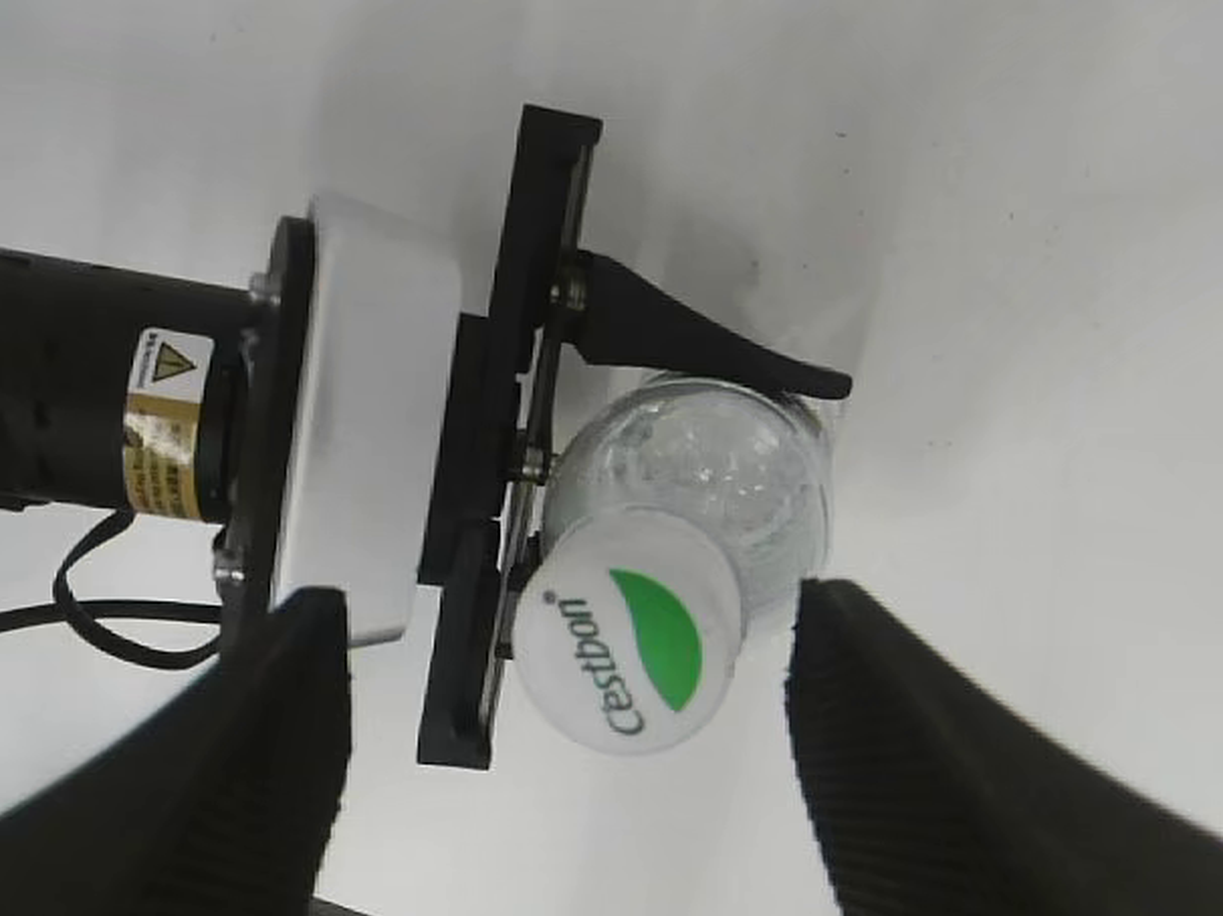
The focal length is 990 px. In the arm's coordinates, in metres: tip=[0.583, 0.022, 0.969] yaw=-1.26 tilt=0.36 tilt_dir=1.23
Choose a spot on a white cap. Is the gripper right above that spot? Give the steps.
White cap: at (628, 616)
Going straight down, the gripper lands at: (587, 635)
Error right in the image ~ 0.005 m
Error up in the image ~ 0.003 m
Image right, in the arm's axes = (cos(yaw), sin(yaw)) = (cos(-1.26), sin(-1.26)) = (0.306, -0.952)
Image up, in the arm's axes = (-sin(yaw), cos(yaw)) = (0.952, 0.306)
Move = error right * image right + error up * image up = 0.005 * (0.306, -0.952) + 0.003 * (0.952, 0.306) = (0.004, -0.004) m
Goal = tip + move = (0.583, 0.022) + (0.004, -0.004) = (0.587, 0.018) m
Length of the move = sqrt(0.004**2 + (-0.004)**2) = 0.006 m
Lined up (within 0.02 m)? 0.006 < 0.02, so yes
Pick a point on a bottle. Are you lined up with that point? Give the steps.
Bottle: at (683, 563)
Going straight down, the gripper lands at: (587, 635)
Error right in the image ~ 0.011 m
Error up in the image ~ 0.009 m
Image right, in the arm's axes = (cos(yaw), sin(yaw)) = (cos(-1.26), sin(-1.26)) = (0.306, -0.952)
Image up, in the arm's axes = (-sin(yaw), cos(yaw)) = (0.952, 0.306)
Move = error right * image right + error up * image up = 0.011 * (0.306, -0.952) + 0.009 * (0.952, 0.306) = (0.012, -0.008) m
Goal = tip + move = (0.583, 0.022) + (0.012, -0.008) = (0.595, 0.014) m
Length of the move = sqrt(0.012**2 + (-0.008)**2) = 0.014 m
Lined up (within 0.02 m)? 0.014 < 0.02, so yes
